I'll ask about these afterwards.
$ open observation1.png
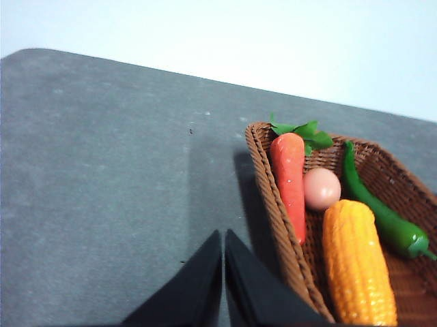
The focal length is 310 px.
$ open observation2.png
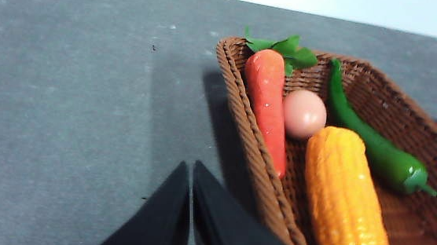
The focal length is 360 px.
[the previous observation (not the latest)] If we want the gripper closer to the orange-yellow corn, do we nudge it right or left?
right
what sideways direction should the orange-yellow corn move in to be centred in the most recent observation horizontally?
left
